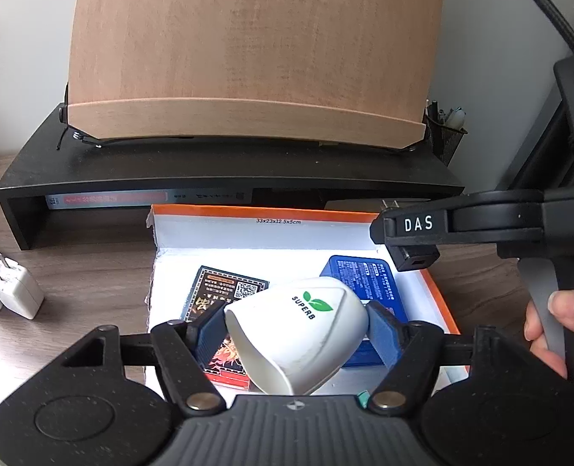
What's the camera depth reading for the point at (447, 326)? 21.3 cm
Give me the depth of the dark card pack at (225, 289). 23.3 cm
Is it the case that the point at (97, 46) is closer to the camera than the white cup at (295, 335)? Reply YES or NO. NO
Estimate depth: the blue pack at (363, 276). 24.8 cm
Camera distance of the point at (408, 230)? 14.4 cm
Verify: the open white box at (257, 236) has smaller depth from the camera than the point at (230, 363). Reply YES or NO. NO
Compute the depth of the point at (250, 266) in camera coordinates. 27.8 cm
